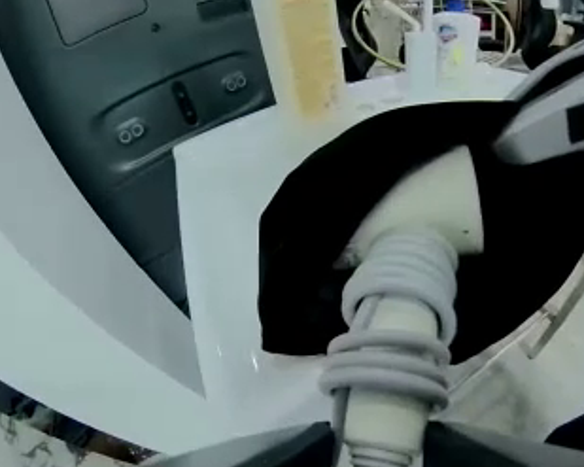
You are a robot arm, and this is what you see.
Between the surface at column 545, row 48 and the surface at column 265, row 384, the one that comes first in depth is the surface at column 265, row 384.
Between the surface at column 203, row 171 and the surface at column 431, row 437, the one that comes first in depth is the surface at column 431, row 437.
Between the surface at column 297, row 57 and the surface at column 254, row 146, the one that comes first in depth is the surface at column 297, row 57.
Measured in 3D, the distance from the surface at column 297, row 57 to the surface at column 431, row 437 is 434 mm.
